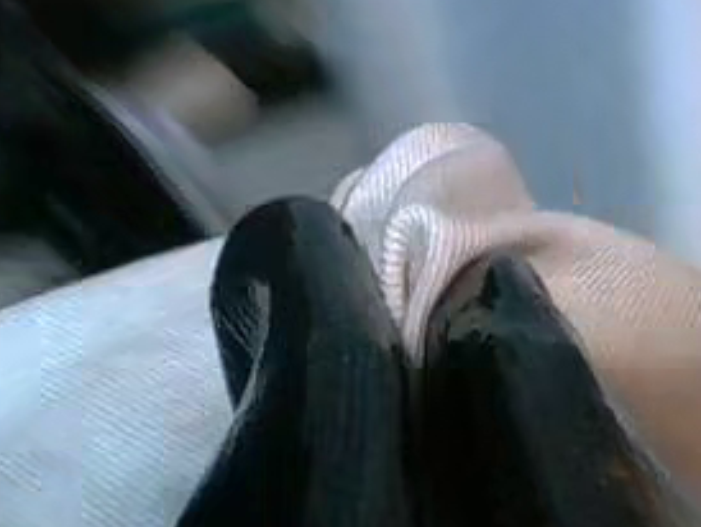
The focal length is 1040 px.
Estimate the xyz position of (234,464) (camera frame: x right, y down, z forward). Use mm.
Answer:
(-7, 13, 66)

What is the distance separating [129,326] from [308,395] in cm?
5.7

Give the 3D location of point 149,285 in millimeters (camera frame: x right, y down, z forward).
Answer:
(-25, 3, 128)

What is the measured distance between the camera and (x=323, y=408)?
0.07m

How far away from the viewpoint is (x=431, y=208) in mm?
101

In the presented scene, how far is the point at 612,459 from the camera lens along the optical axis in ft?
0.21

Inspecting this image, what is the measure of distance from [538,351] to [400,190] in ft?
0.11

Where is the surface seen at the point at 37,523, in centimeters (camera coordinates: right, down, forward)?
(-3.1, 2.6, 10.4)

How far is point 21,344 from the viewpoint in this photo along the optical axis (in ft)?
0.42

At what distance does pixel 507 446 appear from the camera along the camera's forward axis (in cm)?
6.7

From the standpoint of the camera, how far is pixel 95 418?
11.0 centimetres

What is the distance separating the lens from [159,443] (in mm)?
104

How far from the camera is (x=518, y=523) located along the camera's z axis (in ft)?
0.21

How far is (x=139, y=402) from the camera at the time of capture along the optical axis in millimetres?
108
